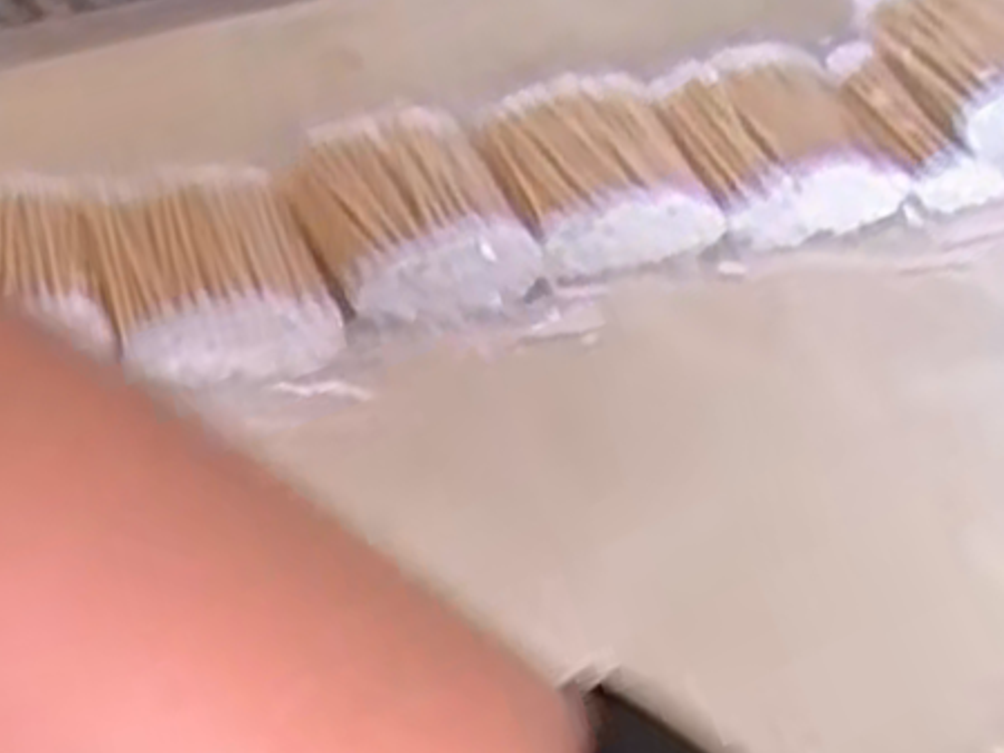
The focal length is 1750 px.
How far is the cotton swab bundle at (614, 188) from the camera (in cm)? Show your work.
Edge pixels: (542, 82), (648, 264)
Actual span: about 6.7 cm
Span in pixels = sqrt((648 - 542)^2 + (264 - 82)^2) = 211 px
Depth = focal length * actual span / span in pixels = 1750 * 6.7 / 211 = 55.6 cm
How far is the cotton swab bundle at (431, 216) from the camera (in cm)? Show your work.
Edge pixels: (346, 119), (470, 313)
Actual span: about 7.2 cm
Span in pixels = sqrt((470 - 346)^2 + (313 - 119)^2) = 230 px
Depth = focal length * actual span / span in pixels = 1750 * 7.2 / 230 = 54.8 cm
